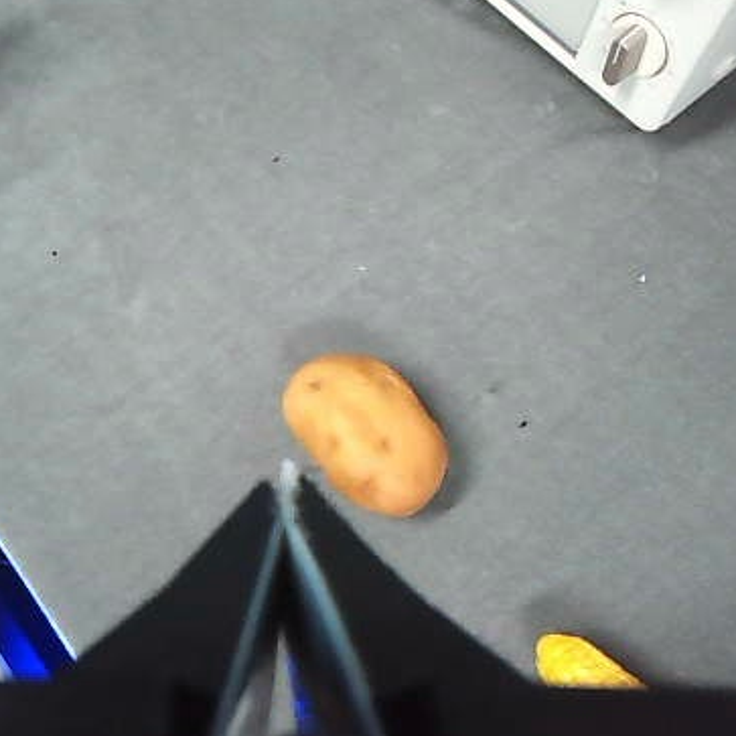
The potato @ (359, 418) is approximately 0.057 m in width.
The span of the potato @ (359, 418) along its longest direction is 0.089 m.
